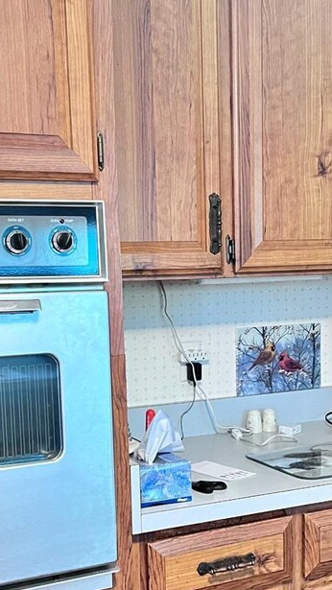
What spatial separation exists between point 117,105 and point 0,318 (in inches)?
28.0

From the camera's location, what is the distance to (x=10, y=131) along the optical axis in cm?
144

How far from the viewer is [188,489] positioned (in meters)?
1.62

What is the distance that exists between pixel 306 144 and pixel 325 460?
2.75ft

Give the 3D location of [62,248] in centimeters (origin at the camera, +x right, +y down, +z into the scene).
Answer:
(-19, -8, 145)

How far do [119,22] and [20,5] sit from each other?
0.47 metres

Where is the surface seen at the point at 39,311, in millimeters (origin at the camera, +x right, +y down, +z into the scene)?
(-230, 31, 1399)

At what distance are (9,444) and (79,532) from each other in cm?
22

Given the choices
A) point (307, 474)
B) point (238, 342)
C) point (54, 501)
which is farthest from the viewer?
point (238, 342)

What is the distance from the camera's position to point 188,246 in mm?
1943

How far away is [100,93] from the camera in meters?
1.50

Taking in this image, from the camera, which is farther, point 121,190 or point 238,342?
point 238,342

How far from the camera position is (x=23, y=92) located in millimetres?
1447

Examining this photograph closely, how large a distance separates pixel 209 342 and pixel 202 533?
0.81 metres

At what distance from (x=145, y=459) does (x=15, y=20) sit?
0.89 m

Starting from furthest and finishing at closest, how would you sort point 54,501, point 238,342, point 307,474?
point 238,342 > point 307,474 > point 54,501

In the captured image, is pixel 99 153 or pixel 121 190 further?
pixel 121 190

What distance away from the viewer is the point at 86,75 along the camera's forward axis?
1489 mm

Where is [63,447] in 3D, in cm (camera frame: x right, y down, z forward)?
(-19, 29, 141)

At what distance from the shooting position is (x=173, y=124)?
1927mm

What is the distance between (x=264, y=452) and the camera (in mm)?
2071

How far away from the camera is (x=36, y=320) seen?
4.59 feet
